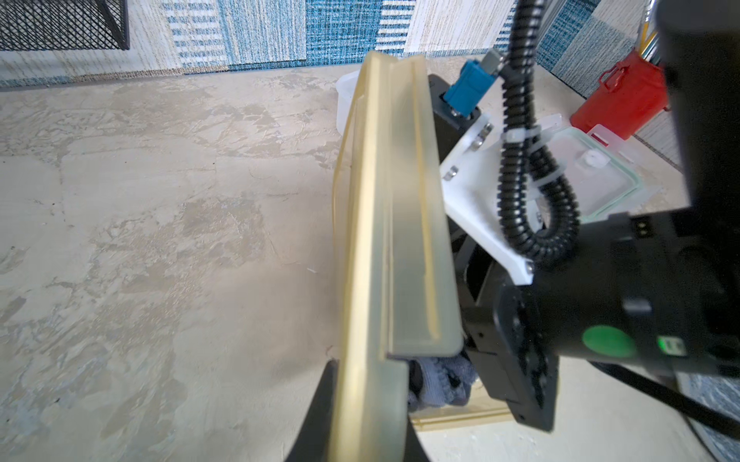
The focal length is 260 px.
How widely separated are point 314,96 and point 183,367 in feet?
1.101

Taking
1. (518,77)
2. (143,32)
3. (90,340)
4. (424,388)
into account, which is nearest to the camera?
(518,77)

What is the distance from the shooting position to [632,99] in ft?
1.301

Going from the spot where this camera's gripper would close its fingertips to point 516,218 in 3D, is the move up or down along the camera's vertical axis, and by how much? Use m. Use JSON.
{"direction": "up", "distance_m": 0.052}

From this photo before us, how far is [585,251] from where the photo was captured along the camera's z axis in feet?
0.339

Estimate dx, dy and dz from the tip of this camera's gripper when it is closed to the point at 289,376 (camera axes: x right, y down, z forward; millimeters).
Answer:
(-51, 57, 100)

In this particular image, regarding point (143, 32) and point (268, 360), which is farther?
point (143, 32)

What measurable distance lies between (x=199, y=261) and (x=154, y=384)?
8.9 centimetres

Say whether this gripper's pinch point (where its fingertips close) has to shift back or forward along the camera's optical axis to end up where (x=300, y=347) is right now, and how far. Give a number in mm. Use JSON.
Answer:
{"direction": "forward", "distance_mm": 111}

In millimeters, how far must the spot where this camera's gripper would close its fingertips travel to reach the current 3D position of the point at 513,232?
77

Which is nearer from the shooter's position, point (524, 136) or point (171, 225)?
point (524, 136)

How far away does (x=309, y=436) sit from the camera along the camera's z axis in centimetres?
6.2

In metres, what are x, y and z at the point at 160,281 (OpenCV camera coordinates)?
(-0.164, 0.045, 0.216)

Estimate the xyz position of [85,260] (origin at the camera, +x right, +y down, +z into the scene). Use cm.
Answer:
(-22.7, 2.9, 21.5)

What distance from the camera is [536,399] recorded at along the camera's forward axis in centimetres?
10.8

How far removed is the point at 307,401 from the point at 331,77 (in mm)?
402

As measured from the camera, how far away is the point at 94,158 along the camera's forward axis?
0.875ft

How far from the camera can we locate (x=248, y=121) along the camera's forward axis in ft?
1.083

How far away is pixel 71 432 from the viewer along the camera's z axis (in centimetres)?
16.2

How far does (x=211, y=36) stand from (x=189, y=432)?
473mm

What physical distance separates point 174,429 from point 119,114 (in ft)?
1.059

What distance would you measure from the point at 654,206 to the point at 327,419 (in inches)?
21.14

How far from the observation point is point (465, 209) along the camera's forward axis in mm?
104

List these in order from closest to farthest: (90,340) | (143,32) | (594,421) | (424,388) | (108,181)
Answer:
(424,388)
(90,340)
(594,421)
(108,181)
(143,32)

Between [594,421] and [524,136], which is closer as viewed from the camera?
[524,136]

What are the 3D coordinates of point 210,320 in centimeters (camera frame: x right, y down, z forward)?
(-11.7, 7.2, 20.7)

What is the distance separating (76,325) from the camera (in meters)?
0.191
